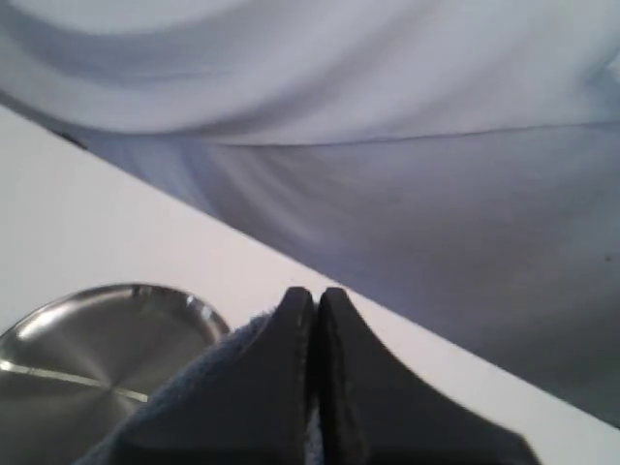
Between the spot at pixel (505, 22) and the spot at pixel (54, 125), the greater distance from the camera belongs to the spot at pixel (54, 125).
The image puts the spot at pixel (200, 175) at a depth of 4.8 ft.
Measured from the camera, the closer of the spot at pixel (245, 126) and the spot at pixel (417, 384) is the spot at pixel (417, 384).
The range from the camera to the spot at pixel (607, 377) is 3.8 ft.
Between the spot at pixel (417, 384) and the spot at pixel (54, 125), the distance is 5.8 ft.
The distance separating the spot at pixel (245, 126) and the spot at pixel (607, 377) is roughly 3.6 ft.
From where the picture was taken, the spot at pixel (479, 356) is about 4.2 ft away.
